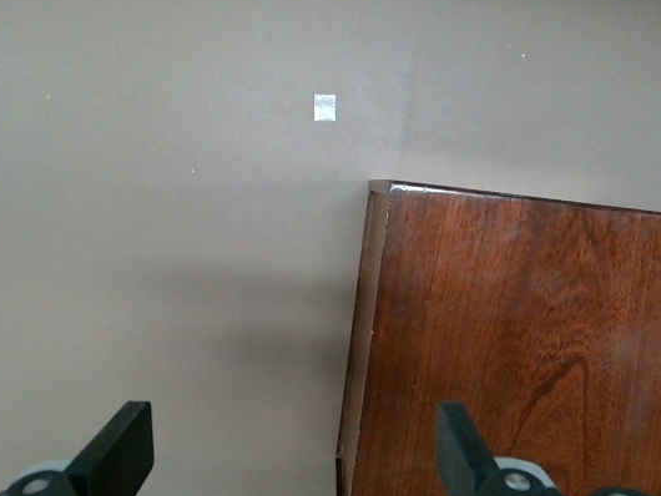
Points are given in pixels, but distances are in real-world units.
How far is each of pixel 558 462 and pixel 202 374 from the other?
387mm

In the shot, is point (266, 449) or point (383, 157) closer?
point (383, 157)

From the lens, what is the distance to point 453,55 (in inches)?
21.02

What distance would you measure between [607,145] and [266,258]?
0.413m

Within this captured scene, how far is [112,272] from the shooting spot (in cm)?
56.3

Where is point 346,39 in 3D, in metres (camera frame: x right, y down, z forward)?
(0.017, -0.232, 0.530)

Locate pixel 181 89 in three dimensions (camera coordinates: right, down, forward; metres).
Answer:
(-0.167, -0.179, 0.535)

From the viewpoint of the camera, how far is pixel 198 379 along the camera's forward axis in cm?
58.0

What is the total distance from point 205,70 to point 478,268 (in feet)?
1.225

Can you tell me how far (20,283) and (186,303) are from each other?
0.198 metres

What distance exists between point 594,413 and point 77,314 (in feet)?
1.774

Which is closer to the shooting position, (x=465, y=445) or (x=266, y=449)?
(x=465, y=445)

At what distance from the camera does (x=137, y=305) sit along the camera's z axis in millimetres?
569

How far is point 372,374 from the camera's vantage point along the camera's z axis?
1.188ft

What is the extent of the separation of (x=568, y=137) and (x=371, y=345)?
36.5cm

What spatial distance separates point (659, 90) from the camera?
541mm

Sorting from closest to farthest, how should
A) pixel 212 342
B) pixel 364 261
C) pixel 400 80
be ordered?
1. pixel 364 261
2. pixel 400 80
3. pixel 212 342

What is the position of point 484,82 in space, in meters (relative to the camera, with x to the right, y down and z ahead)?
(0.173, -0.186, 0.539)

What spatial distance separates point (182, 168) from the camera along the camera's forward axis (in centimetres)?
54.8

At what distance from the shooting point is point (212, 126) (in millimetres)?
541

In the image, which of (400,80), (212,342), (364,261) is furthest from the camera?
(212,342)

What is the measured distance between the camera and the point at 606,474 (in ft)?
1.234
